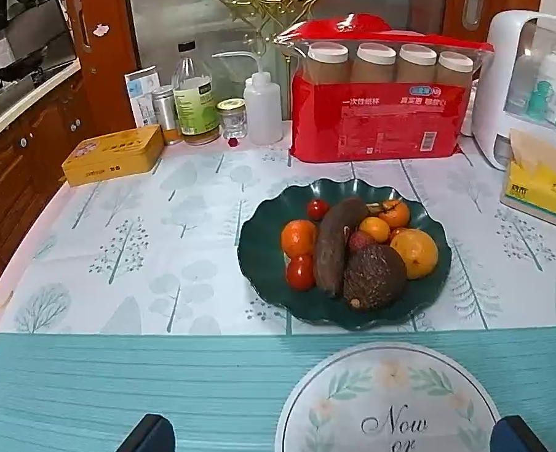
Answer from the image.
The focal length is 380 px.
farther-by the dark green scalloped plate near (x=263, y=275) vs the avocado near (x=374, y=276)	0.066 meters
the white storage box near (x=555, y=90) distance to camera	0.525 meters
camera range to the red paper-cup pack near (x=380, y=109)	0.536 meters
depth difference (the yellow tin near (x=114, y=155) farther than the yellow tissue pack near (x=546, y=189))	0.172 meters
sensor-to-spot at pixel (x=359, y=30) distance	0.486 meters
